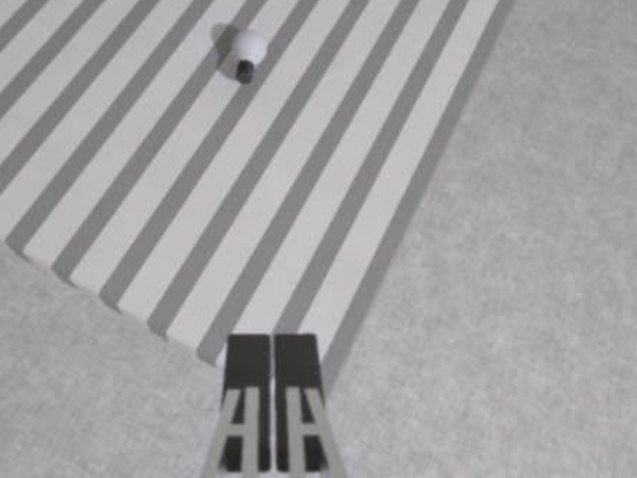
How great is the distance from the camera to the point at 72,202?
1.126 ft

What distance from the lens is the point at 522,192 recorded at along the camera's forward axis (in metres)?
1.522

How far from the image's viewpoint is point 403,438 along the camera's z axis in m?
1.250

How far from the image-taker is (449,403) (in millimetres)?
1295

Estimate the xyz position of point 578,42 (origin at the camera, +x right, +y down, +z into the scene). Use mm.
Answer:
(753, -576, 1742)

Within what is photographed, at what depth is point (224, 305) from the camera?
1.108ft

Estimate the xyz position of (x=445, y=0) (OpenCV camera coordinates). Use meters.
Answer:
(0.098, -0.186, 0.453)

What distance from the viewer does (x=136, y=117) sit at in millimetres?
372

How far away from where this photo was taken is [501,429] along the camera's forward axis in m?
1.295

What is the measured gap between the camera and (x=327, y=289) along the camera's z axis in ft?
1.157

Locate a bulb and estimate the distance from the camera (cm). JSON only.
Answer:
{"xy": [247, 54], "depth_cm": 38.1}
